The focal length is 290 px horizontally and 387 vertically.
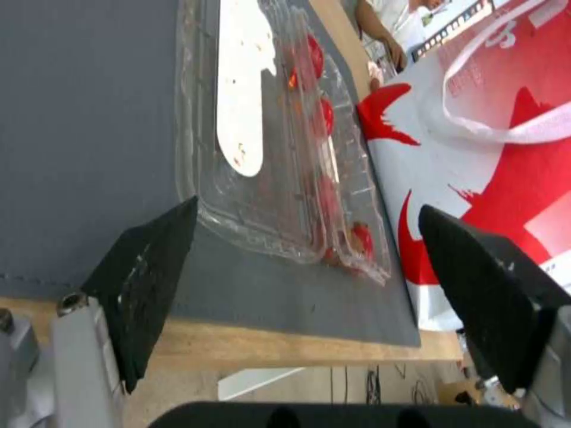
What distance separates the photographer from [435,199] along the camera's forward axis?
1.203 ft

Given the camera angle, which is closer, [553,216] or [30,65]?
[30,65]

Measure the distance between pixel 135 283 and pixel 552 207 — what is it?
1.273ft

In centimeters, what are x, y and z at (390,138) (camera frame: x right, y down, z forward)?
(15.6, -8.6, 42.6)

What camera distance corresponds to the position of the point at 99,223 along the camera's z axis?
0.329 ft

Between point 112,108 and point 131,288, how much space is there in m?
0.069

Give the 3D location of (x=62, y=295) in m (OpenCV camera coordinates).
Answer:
(-0.067, 0.018, 0.086)

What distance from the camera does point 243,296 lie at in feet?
0.481

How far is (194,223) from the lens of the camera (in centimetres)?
12.3

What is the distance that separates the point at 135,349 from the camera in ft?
0.259

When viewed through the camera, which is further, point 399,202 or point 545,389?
point 399,202

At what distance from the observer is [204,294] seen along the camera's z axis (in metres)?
0.128

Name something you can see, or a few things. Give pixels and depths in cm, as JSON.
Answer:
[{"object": "clamshell", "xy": [267, 177], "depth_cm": 19.6}]

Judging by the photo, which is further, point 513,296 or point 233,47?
point 233,47

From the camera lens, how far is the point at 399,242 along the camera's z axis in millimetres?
406

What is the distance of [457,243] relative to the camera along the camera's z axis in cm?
10.2

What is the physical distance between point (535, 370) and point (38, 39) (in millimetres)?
174
